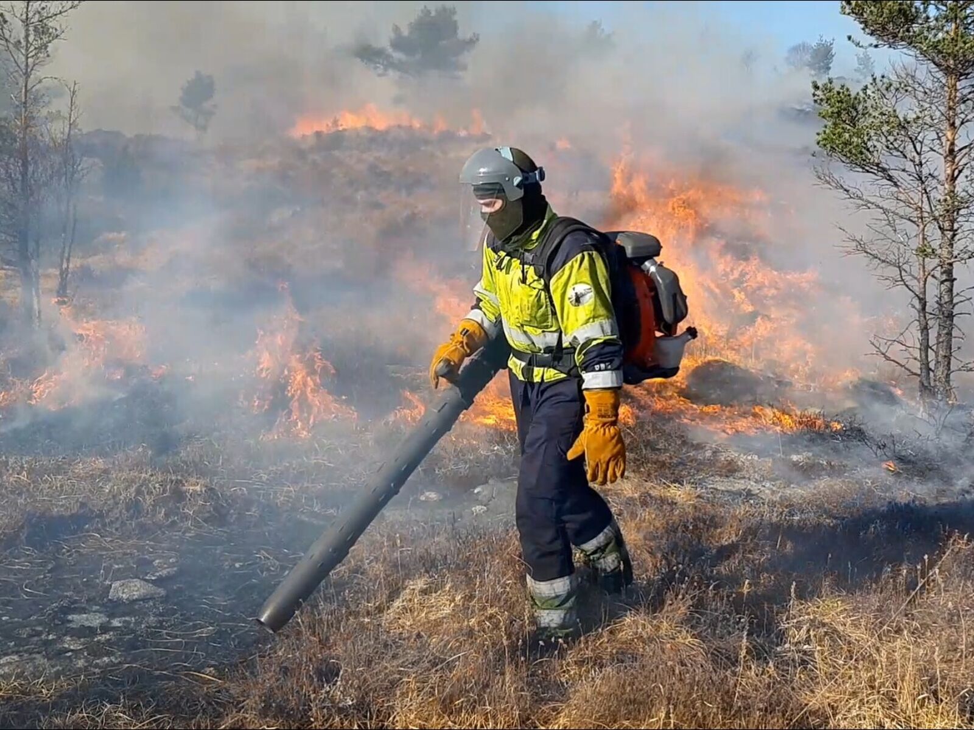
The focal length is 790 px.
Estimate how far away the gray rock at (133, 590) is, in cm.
452.3
